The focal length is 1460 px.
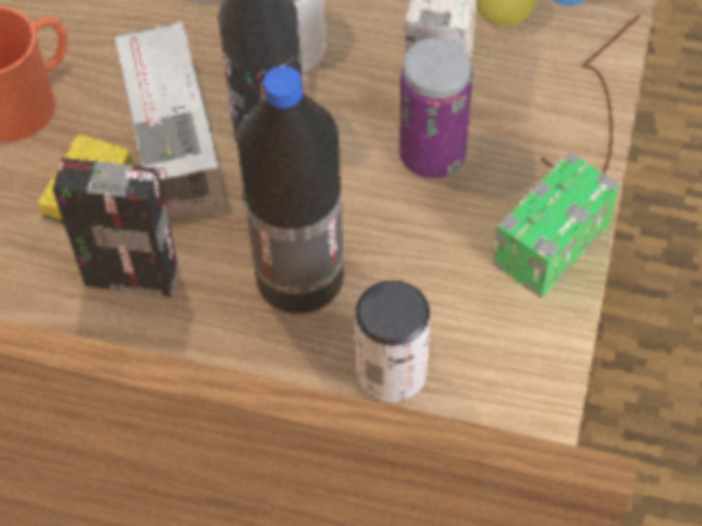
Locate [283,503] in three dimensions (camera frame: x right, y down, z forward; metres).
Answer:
(-0.040, 0.142, 0.872)

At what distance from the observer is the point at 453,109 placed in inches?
55.06

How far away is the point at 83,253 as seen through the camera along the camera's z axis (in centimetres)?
138.4

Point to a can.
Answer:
[392,340]

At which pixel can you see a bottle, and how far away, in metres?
(292,196), 1.245 metres

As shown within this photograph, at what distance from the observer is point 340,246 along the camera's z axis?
54.00 inches

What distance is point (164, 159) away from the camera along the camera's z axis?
1.44m

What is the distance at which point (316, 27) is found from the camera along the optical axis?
1.53 meters

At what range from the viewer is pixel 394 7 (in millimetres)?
1620

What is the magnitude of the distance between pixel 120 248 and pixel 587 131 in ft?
1.66

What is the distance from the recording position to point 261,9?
133.4 centimetres

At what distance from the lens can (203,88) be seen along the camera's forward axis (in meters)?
1.57

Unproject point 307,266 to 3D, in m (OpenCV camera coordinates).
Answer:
(-0.040, 0.003, 1.348)
